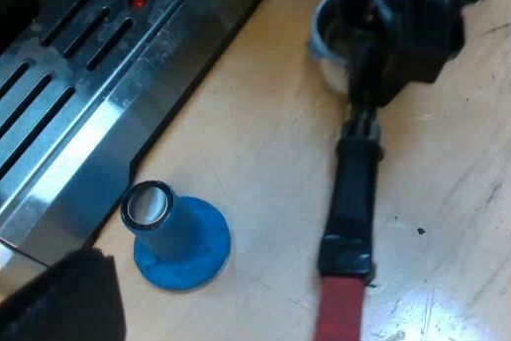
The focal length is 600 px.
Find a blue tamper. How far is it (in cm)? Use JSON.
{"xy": [182, 235], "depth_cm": 28.9}
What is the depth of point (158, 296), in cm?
32.1
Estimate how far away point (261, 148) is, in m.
0.354
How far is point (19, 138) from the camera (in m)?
0.300
